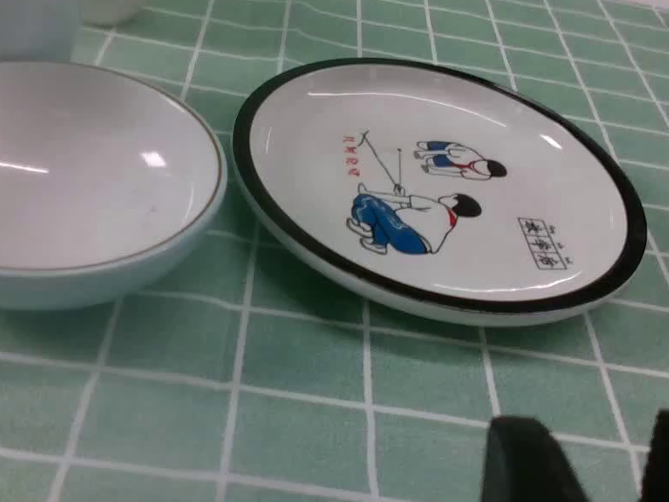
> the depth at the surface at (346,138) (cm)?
35.4 cm
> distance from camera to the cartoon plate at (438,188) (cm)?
33.9 cm
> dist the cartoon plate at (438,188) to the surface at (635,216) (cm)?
8.3 cm
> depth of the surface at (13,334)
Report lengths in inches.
9.9 in
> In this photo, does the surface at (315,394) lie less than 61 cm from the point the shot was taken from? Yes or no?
Yes
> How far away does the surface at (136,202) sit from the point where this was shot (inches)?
12.1 in
